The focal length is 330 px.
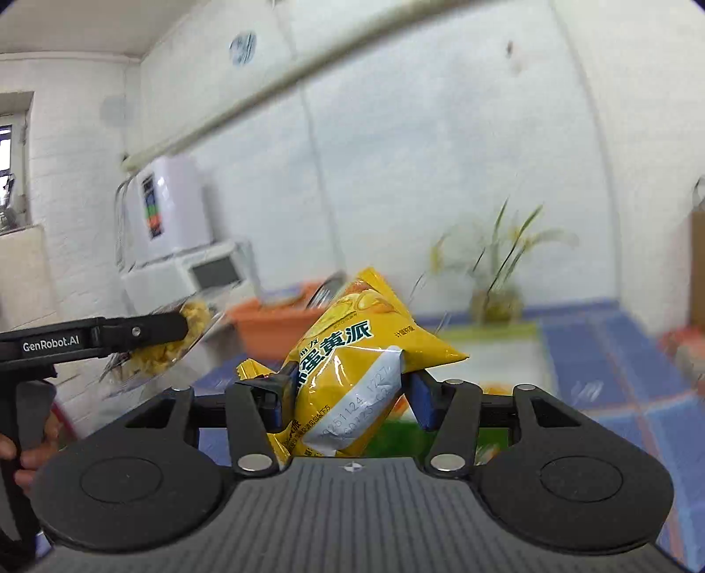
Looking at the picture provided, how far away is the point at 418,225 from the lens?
2.376ft

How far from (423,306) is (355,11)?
0.78 m

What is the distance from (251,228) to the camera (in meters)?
0.93

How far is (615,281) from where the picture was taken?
21.82 inches

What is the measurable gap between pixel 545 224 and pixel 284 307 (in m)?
0.59

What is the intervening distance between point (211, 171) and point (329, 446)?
3.403 feet

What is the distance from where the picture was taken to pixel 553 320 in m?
0.56

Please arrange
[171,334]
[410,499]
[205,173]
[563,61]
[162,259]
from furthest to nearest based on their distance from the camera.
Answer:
[205,173] > [162,259] > [563,61] > [171,334] > [410,499]

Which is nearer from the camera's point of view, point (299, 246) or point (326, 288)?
point (326, 288)

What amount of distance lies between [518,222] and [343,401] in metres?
0.65

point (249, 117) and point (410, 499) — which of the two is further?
point (249, 117)

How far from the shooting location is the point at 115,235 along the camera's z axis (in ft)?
3.22

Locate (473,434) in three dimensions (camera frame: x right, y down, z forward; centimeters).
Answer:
(2.7, 3.3, 6.5)

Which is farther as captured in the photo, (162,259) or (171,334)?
(162,259)

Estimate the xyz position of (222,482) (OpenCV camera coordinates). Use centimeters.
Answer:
(-2.4, 3.6, 4.8)

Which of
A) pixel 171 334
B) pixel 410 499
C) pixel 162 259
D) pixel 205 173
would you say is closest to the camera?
pixel 410 499

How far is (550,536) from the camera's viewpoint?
3.2 centimetres

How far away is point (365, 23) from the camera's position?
579mm

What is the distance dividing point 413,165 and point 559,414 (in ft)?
2.29

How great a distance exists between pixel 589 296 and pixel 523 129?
388 millimetres

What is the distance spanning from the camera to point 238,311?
2.396ft

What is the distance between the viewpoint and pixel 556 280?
0.62m

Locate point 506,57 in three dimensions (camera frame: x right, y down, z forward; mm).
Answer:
(329, -496, 527)
